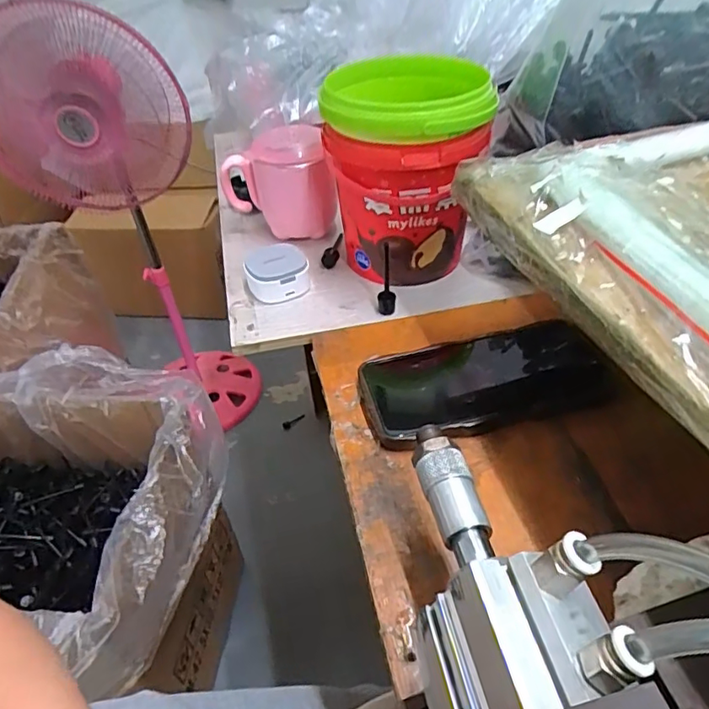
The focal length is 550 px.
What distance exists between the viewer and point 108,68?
2.904 feet

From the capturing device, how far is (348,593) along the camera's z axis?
1049mm

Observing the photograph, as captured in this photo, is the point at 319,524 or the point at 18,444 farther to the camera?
the point at 319,524

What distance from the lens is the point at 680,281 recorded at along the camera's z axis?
219 mm

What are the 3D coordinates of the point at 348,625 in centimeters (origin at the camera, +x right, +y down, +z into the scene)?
(-1.1, 51.2, 101.5)

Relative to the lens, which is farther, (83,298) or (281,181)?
(83,298)

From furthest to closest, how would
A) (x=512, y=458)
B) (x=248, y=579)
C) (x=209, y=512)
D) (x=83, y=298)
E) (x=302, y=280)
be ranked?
(x=83, y=298)
(x=248, y=579)
(x=209, y=512)
(x=302, y=280)
(x=512, y=458)

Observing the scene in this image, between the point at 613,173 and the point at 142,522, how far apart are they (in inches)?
22.53

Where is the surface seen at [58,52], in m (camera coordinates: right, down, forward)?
(-0.487, -0.496, 0.916)

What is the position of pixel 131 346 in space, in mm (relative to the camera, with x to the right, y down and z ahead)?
(-639, -23, 1565)

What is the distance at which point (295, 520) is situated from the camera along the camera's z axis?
1.173 meters

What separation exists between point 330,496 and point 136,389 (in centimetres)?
53.3

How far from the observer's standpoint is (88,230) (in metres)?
1.469

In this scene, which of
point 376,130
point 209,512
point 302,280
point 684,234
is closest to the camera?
point 684,234

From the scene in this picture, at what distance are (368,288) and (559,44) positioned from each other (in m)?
0.239

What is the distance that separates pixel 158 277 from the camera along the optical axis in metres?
1.178

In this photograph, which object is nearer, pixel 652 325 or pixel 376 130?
pixel 652 325

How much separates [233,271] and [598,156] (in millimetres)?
323

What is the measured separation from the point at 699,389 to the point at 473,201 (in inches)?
7.18

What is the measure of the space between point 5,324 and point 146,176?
1.203 ft

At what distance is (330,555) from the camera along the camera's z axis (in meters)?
1.110

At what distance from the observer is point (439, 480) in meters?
0.246

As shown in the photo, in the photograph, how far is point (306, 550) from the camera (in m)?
1.122
